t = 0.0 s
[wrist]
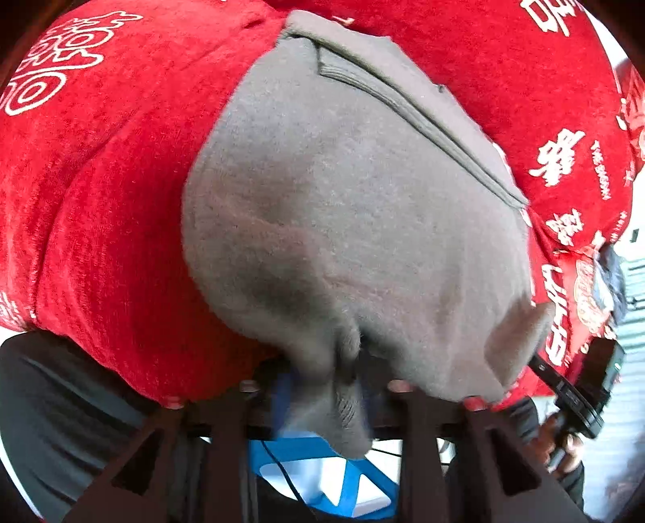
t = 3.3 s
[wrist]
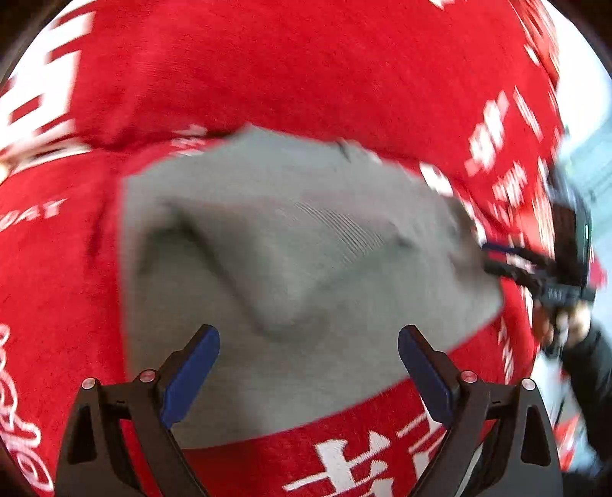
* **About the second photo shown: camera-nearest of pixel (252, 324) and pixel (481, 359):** pixel (252, 324)
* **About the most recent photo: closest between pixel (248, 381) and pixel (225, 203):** pixel (248, 381)
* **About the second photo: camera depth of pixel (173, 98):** 0.176 meters
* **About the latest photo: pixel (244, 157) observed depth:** 0.241 meters
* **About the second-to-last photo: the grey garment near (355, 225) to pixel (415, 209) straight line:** 0.065 meters
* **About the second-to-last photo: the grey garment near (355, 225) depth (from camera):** 0.147 meters
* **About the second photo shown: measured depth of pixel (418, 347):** 0.090 meters
